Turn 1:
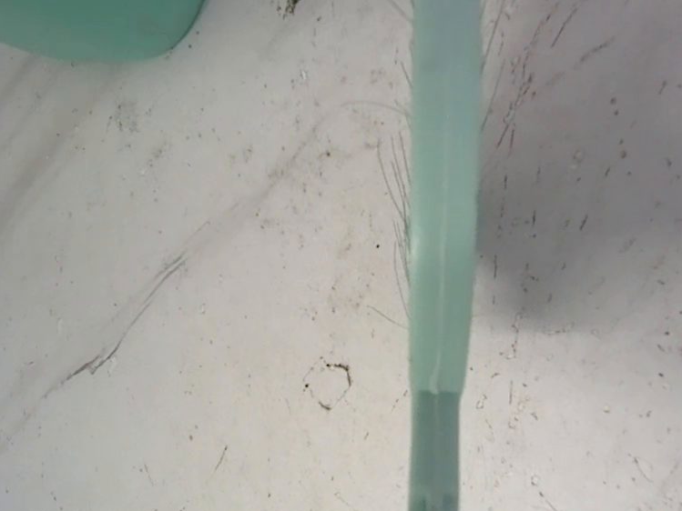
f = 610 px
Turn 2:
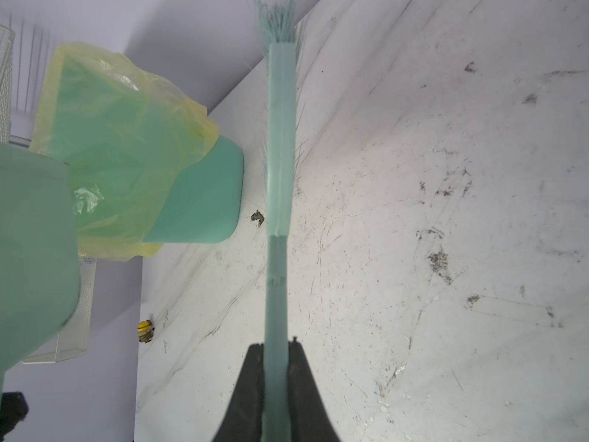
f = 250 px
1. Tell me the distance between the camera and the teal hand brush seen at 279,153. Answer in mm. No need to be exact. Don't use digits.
Ninety millimetres
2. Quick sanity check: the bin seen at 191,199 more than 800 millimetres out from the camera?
No
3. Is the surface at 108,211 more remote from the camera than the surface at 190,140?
No
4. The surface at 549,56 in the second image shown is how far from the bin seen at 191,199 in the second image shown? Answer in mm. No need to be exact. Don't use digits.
Three hundred eighty-six millimetres
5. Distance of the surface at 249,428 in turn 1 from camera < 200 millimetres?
No
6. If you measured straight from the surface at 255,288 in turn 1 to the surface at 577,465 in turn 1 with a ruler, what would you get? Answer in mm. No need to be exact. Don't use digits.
One hundred sixty millimetres
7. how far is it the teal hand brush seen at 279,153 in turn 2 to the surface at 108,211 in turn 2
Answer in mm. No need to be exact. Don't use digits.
Two hundred seventy millimetres
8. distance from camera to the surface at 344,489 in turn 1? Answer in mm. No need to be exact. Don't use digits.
Two hundred forty-three millimetres
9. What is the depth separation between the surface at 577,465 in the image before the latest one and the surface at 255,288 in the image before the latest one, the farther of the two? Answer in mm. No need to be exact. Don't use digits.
One hundred one millimetres
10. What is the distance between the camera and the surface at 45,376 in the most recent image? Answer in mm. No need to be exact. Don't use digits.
Five hundred fifty-five millimetres
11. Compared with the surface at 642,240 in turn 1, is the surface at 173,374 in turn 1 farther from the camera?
Yes
